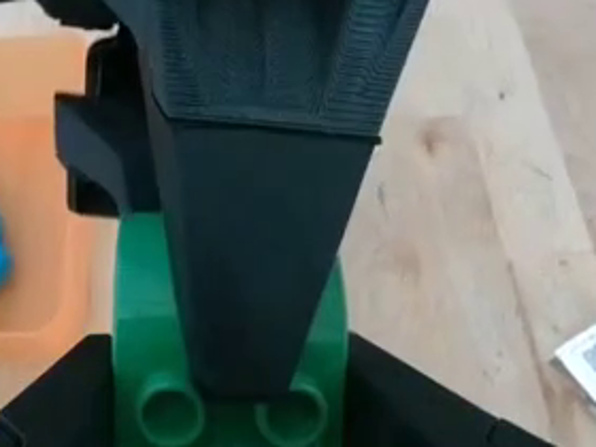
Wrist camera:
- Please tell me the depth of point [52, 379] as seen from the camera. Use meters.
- About 0.081 meters
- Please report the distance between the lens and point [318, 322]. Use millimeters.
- About 93 millimeters
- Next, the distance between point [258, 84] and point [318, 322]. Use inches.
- About 1.2 inches
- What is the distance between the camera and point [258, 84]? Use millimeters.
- About 85 millimeters
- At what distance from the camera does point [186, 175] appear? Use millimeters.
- About 83 millimeters
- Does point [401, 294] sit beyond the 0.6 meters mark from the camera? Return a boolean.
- False
